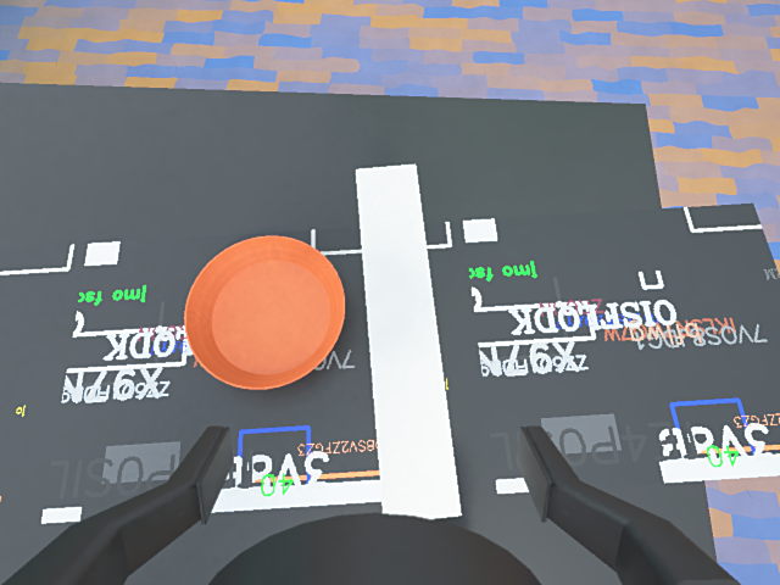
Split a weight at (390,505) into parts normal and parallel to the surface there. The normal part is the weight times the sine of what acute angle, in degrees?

89

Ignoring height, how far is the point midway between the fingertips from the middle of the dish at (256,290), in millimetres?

131

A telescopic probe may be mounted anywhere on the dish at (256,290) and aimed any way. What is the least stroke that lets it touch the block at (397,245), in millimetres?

19

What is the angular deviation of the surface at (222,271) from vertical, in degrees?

35

